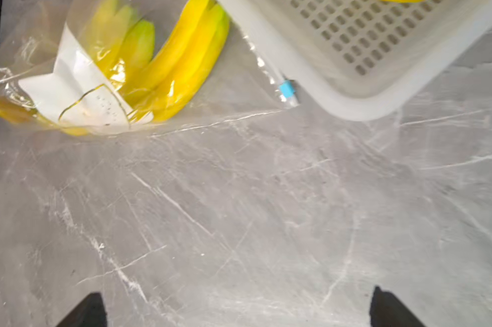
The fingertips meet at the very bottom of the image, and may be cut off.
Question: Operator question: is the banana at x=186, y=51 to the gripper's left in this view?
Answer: Yes

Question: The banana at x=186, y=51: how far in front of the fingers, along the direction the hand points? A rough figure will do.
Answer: About 280 mm

